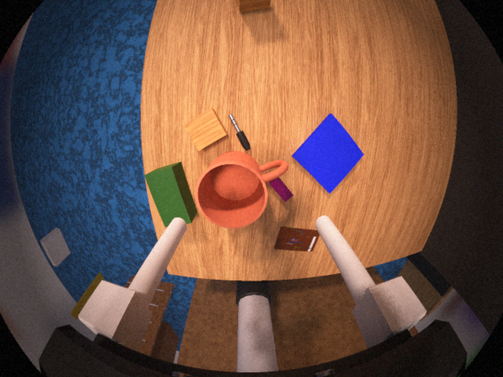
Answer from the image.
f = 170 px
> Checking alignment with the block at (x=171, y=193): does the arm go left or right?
Left.
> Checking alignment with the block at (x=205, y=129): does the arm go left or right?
Left.
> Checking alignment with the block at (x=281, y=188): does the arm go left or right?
Right.
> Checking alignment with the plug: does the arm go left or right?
Left.
